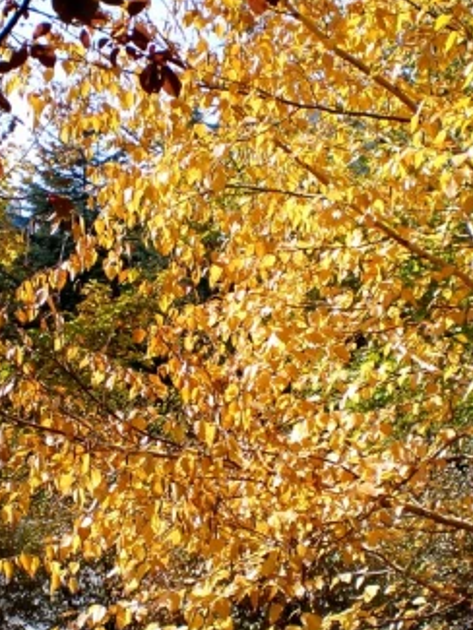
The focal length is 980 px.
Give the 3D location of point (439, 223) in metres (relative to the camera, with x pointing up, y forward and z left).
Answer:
(0.54, 5.91, -1.21)

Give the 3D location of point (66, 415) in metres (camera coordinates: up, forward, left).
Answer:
(-0.37, 3.58, 0.62)

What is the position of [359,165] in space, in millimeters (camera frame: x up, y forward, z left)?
(1099, 7383, -914)

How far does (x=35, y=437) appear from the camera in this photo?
353 centimetres

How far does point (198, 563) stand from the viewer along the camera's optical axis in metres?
7.20

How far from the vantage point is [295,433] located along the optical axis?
12.4ft

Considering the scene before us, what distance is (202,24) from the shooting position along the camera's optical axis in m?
4.79

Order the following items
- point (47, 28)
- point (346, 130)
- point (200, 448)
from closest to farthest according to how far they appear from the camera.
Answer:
point (47, 28) → point (200, 448) → point (346, 130)

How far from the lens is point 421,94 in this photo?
4.49m

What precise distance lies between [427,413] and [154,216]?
65.1 inches

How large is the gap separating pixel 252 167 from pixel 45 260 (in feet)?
61.6

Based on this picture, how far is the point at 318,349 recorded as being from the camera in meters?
4.22

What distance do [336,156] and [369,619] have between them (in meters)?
2.20

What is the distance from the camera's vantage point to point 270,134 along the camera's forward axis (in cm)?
437

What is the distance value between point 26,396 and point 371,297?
1.43 meters

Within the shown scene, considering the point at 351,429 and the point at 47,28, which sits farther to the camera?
the point at 351,429

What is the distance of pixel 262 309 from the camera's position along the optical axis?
4.25 meters

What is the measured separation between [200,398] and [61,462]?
59 cm

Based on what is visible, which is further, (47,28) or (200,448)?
(200,448)

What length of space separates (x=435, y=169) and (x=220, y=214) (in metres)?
1.06

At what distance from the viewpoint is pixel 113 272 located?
430 cm

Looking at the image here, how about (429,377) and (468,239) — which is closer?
(429,377)

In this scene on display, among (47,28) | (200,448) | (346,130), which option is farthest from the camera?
(346,130)
